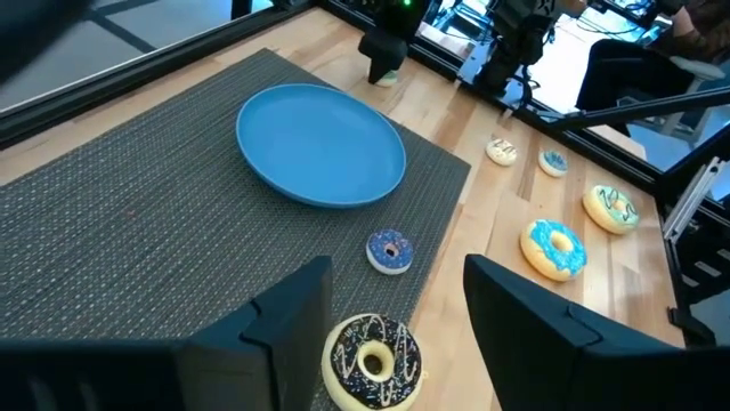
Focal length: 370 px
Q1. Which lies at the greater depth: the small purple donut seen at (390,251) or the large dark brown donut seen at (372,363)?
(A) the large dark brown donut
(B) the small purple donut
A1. (B) the small purple donut

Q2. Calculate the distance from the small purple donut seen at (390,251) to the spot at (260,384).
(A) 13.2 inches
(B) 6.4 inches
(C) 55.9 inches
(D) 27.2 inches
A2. (A) 13.2 inches

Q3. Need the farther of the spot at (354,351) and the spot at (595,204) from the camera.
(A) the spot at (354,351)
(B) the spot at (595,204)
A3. (B) the spot at (595,204)

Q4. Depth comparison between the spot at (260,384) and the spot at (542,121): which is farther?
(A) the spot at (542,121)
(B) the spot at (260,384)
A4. (A) the spot at (542,121)

